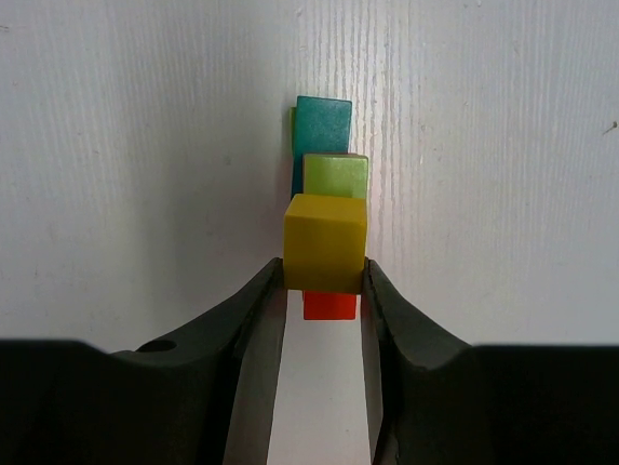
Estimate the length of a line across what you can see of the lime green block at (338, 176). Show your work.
Real span ≈ 2.4 cm
Edges: (304, 175), (367, 178)
Span in pixels = sqrt((367 - 304)^2 + (178 - 175)^2) = 63 px
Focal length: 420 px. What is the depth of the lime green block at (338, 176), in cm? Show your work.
Distance from the camera = focal length * real span / span in pixels = 420 * 2.4 / 63 = 16.0 cm
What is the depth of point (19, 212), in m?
0.220
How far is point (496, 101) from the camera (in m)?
0.235
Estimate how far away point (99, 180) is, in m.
0.221
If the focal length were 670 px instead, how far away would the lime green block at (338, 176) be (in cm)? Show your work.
Distance from the camera = focal length * real span / span in pixels = 670 * 2.4 / 63 = 25.5 cm
